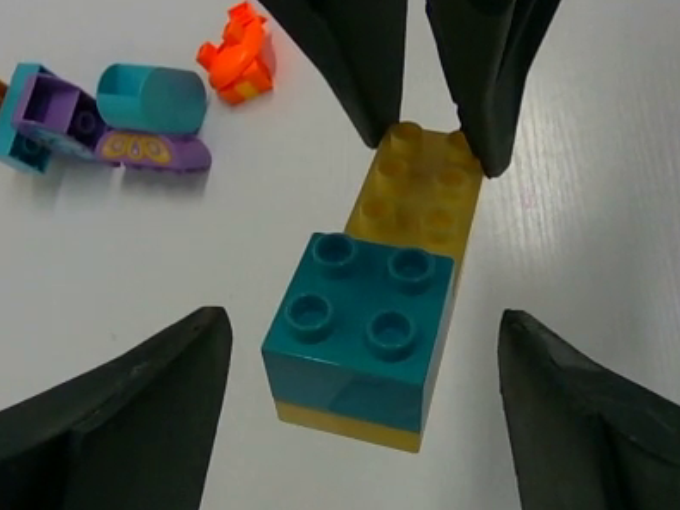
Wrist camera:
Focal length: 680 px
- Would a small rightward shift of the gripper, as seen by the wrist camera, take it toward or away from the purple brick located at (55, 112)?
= away from
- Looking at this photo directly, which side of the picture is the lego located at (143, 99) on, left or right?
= left
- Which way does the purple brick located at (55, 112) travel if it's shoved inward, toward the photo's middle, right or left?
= right
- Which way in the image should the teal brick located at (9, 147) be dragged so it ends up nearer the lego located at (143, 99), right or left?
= right
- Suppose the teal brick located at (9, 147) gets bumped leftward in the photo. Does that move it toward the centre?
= no
